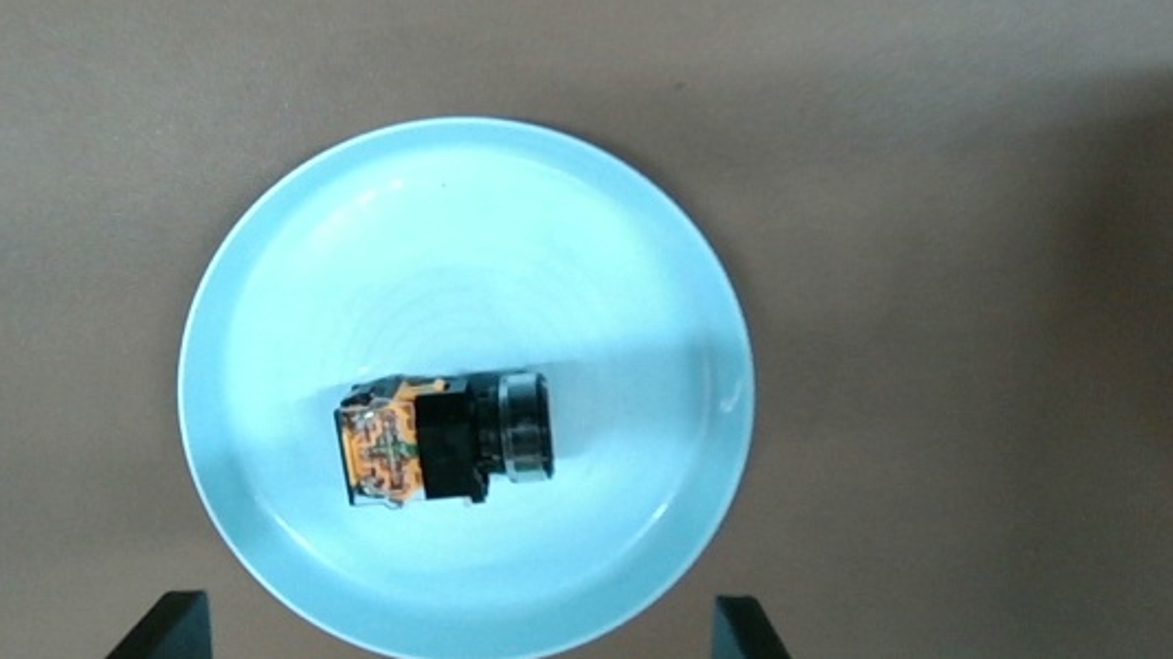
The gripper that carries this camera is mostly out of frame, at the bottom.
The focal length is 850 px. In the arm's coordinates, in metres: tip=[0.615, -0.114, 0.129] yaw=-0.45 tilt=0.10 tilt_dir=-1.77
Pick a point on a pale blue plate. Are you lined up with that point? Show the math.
Pale blue plate: at (436, 244)
Spot straight below the gripper: (473, 459)
Error right in the picture ~ -0.012 m
Error up in the picture ~ 0.064 m
Picture right, in the arm's axes = (cos(yaw), sin(yaw)) = (cos(-0.45), sin(-0.45)) = (0.900, -0.435)
Picture up, in the arm's axes = (-sin(yaw), cos(yaw)) = (0.435, 0.900)
Move = error right * picture right + error up * picture up = -0.012 * (0.900, -0.435) + 0.064 * (0.435, 0.900) = (0.017, 0.063) m
Goal = tip + move = (0.615, -0.114) + (0.017, 0.063) = (0.632, -0.051) m
Distance to move = sqrt(0.017**2 + 0.063**2) = 0.065 m
Lined up (within 0.02 m)? 0.065 >= 0.02, so no
